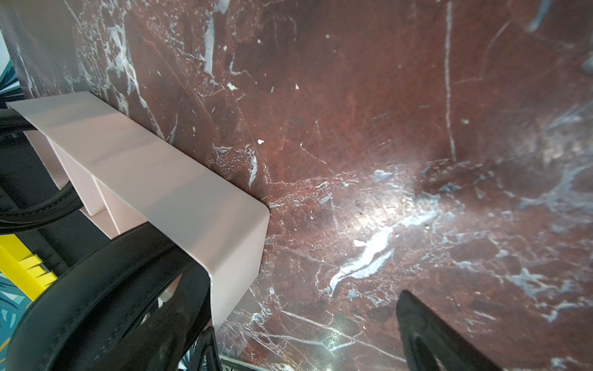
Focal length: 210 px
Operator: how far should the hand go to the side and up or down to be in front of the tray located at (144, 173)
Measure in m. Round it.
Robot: 0.13 m left and 0.01 m up
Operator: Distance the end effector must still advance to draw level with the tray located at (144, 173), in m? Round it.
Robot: 0.10 m
